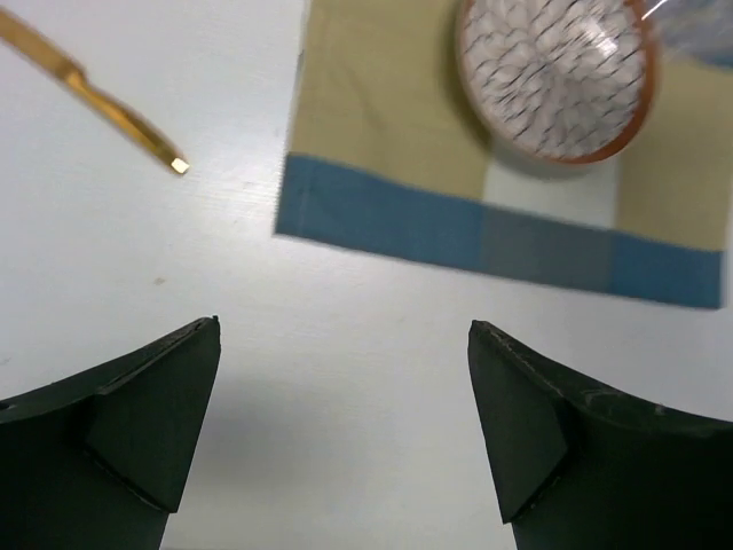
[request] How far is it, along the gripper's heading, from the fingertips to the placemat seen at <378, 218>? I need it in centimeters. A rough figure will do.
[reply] 20 cm.
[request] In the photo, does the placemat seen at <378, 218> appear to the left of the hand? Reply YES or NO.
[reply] NO.
